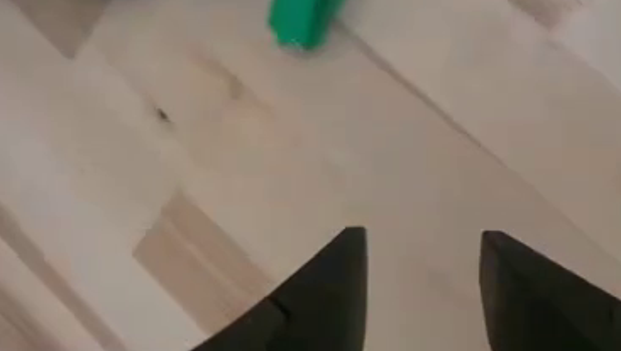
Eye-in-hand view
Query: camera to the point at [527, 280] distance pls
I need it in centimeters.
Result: Approximately 8.0 cm.
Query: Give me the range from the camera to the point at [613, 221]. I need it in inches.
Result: That's 7.0 in.
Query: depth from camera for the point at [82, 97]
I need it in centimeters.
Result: I'd say 24.9 cm.
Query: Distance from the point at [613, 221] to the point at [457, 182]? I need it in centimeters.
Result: Straight line: 5.4 cm.
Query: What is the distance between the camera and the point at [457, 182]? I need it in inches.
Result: About 7.7 in from the camera.
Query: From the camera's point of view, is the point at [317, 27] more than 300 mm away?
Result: No
